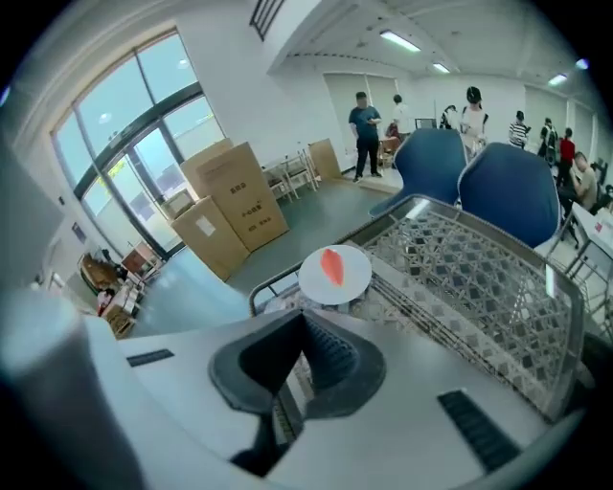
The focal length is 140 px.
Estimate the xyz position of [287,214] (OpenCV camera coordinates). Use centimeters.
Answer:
(-27.7, -41.0, 215.0)

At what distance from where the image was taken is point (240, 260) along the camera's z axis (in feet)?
5.170

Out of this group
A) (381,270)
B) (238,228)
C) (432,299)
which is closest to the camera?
(432,299)

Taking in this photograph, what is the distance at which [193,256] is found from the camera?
214.8 centimetres

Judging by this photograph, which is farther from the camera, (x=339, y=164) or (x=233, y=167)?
(x=339, y=164)

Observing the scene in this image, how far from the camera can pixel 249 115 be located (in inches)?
80.80

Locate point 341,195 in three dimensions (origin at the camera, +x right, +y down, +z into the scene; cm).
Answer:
(55.3, -72.5, 216.9)

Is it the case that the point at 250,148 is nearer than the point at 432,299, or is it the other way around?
the point at 432,299

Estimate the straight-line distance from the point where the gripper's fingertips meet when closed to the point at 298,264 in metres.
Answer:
0.266

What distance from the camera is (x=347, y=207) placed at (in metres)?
1.859

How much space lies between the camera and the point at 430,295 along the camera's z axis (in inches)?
8.36

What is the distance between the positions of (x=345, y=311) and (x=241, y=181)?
147.6 centimetres

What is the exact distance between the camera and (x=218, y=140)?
2.234 metres

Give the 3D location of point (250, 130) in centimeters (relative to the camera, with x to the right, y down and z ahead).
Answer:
(-103.8, -208.0, 220.4)

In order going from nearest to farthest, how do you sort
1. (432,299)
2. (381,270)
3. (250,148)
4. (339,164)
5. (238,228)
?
(432,299) < (381,270) < (250,148) < (238,228) < (339,164)

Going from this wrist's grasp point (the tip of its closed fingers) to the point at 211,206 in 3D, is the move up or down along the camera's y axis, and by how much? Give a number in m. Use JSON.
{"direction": "up", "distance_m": 0.397}

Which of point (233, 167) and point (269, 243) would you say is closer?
point (233, 167)

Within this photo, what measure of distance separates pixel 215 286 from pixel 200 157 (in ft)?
5.399

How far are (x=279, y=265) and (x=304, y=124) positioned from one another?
2.916m

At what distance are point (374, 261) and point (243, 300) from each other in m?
1.215

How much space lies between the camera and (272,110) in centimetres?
215.5

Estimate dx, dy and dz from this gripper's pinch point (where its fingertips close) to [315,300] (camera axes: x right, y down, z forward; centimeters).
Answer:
(2.5, 5.6, 15.3)

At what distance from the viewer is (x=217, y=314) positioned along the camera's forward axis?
3.701 feet

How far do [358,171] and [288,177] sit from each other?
1.464 meters

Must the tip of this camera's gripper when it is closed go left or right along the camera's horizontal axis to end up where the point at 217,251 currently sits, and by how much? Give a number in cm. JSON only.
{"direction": "left", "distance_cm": 89.4}

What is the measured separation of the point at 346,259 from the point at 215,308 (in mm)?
1436

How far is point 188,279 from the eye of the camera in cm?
167.5
